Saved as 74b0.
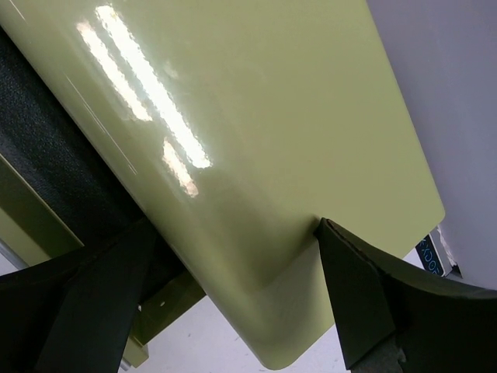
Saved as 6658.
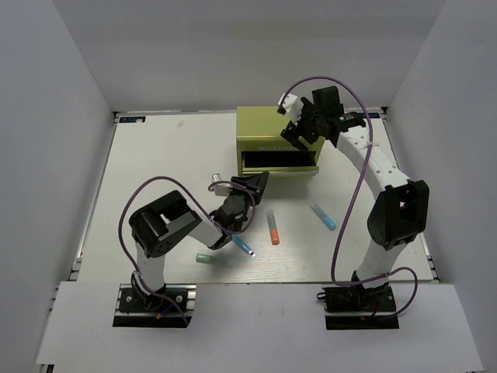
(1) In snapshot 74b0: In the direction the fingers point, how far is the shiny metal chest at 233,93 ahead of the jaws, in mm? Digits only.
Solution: 30
